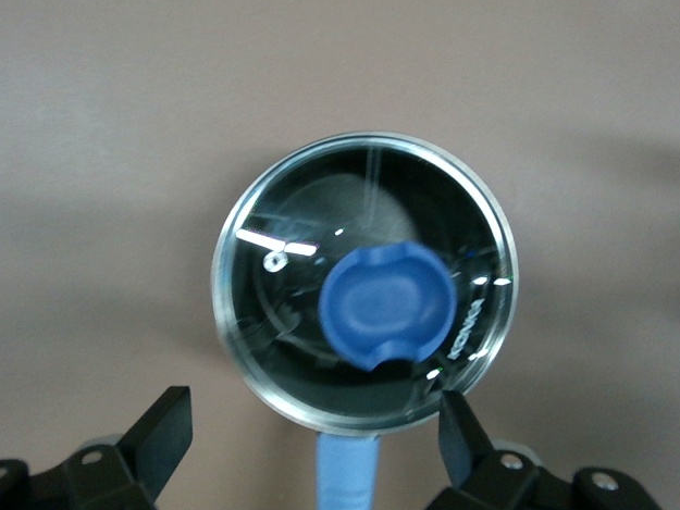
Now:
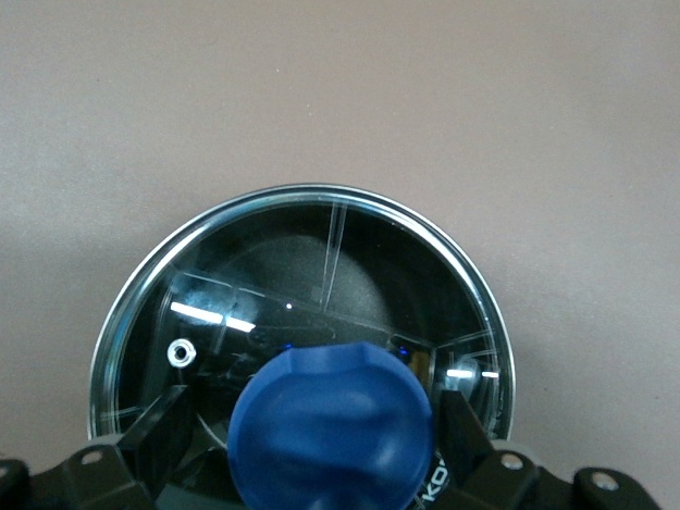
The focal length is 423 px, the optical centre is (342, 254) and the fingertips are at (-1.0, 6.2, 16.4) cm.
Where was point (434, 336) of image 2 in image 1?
[455, 250]
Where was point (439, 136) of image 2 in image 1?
[456, 79]
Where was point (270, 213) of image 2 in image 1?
[322, 158]
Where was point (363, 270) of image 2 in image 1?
[396, 199]
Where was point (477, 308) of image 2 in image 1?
[489, 226]
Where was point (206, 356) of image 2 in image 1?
[292, 262]
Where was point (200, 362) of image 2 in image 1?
[289, 267]
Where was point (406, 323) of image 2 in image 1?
[432, 241]
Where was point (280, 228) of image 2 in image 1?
[326, 169]
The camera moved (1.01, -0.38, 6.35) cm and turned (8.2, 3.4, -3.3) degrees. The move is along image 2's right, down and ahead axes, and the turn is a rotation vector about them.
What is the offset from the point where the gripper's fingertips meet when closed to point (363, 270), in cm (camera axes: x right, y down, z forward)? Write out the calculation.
Match in image 1: (396, 199)
Lens distortion: small, but the point shifts too little to triangulate reliably
Estimated depth ≈ 23.5 cm
Right of the camera = (x - centre x) × depth / focal length = (363 - 342) × 23.5 / 423 = 1.2 cm
Down from the camera = (y - centre y) × depth / focal length = (270 - 254) × 23.5 / 423 = 0.9 cm
From the fingertips = (right, down, depth) - fingertips = (1.2, 0.9, 23.5) - (-1.0, 6.2, 16.4) = (2.2, -5.3, 7.1) cm
Between the fingers? no
